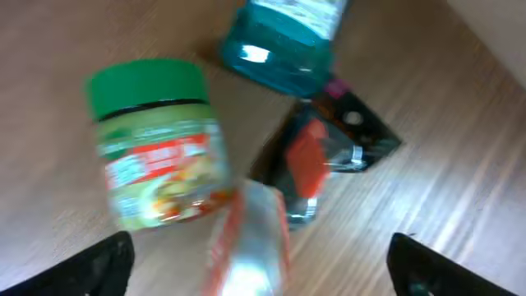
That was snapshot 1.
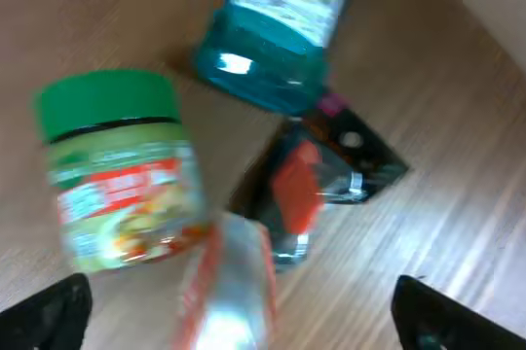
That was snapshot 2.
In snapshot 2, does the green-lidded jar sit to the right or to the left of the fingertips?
Left
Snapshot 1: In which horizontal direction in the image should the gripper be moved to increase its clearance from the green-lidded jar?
Right
